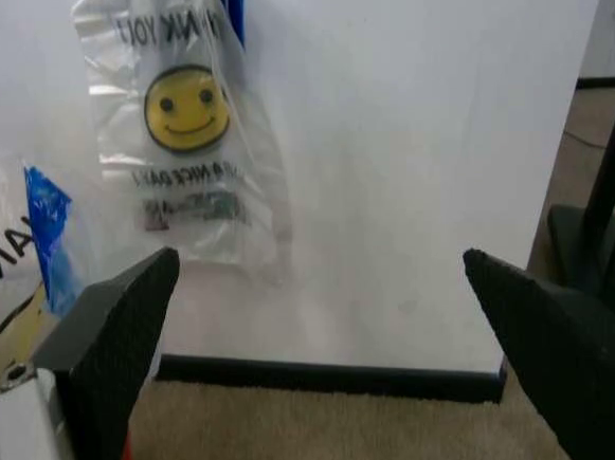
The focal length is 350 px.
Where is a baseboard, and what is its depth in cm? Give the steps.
Location: (453, 386)
Endpoints: (158, 373), (504, 384)
Size in the image = sqrt((504 - 158)^2 + (384 - 373)^2) = 346 px
True size ≈ 73.0 cm
Distance = focal length * true size / size in the image = 350 * 73.0 / 346 = 73.8 cm
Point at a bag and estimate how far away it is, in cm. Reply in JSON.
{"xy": [185, 143], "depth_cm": 54.4}
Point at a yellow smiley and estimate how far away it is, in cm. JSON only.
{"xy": [185, 106], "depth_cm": 52.1}
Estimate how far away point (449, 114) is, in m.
0.50
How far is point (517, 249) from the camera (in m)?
0.58
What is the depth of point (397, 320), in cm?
66.2
